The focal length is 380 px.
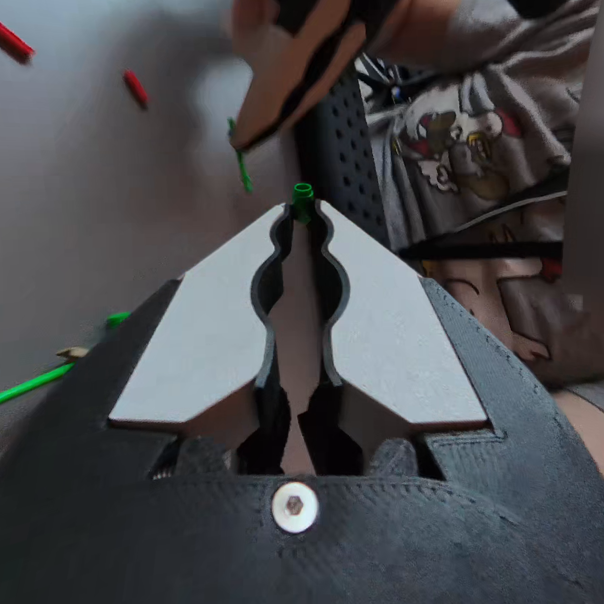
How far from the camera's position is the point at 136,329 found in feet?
0.277

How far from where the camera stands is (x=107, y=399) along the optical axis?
0.072 metres

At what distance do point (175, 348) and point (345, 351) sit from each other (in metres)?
0.034

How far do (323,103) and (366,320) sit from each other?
0.841ft

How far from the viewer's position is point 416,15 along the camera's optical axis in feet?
1.124

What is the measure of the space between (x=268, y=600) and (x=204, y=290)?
0.061m

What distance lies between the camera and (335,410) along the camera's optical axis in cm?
7.8

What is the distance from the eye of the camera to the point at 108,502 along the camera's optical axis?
56mm

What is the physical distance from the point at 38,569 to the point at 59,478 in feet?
0.044

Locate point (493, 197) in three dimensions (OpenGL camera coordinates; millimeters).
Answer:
(179, 98, -344)

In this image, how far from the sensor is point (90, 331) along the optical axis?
0.500 ft

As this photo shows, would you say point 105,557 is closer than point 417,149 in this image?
Yes

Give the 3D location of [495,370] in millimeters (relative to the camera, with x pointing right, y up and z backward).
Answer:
(37, -12, -75)

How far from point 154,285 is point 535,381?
0.152 meters

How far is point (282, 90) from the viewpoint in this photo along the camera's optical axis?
0.592 ft

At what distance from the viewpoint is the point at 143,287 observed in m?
0.172

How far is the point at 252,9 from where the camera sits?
17.5cm

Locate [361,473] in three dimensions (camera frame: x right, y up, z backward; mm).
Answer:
(35, -98, -244)

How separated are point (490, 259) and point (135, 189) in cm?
30.8
